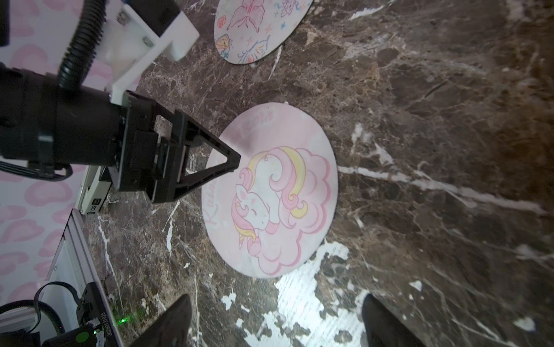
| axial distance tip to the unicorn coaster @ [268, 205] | 11.3 cm |
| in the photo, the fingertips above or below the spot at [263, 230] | below |
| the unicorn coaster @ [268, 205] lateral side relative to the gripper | left |
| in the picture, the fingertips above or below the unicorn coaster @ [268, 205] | below |
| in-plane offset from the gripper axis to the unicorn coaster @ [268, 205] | left 1.2 cm, down 3.5 cm |
